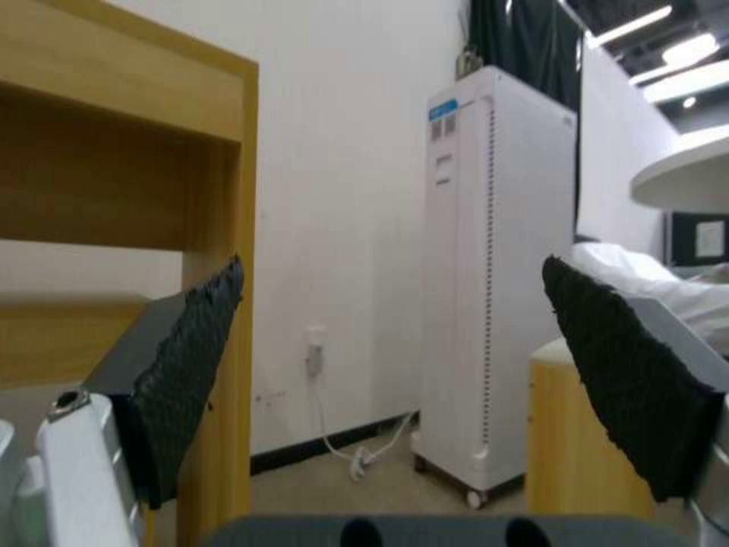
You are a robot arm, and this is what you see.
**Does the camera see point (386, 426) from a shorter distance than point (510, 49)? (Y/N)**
Y.

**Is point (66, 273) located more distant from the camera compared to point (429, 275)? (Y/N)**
N.

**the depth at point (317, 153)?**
1.33m.

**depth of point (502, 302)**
1.01m.

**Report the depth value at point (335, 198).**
1.37m.

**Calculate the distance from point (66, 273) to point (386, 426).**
1.15m.

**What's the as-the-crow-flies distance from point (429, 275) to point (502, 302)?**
0.24m.

